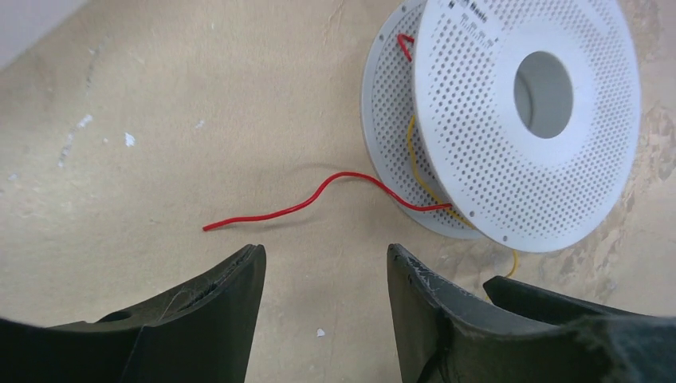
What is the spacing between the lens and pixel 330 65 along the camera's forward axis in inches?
8.95

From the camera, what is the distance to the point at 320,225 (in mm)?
227

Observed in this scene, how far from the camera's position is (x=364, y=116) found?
23.7 cm

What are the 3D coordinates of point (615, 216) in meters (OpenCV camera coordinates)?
(0.278, 0.022, 0.346)

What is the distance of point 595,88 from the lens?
23.0 centimetres

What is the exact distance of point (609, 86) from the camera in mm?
235

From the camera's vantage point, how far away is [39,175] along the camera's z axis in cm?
17.0

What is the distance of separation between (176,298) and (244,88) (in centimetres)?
15.2

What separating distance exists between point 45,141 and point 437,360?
206 millimetres

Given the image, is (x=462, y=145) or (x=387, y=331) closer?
(x=462, y=145)

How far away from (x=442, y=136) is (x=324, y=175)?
82mm

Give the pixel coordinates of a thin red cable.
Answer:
(317, 194)

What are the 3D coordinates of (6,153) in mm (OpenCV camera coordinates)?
(-164, -20, 165)

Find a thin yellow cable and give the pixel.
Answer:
(414, 160)

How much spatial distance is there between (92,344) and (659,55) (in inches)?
20.80

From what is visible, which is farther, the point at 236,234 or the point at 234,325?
the point at 236,234

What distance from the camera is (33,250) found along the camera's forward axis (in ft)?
0.556

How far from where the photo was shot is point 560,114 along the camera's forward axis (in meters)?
0.231

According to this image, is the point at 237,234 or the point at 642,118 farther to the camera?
the point at 642,118
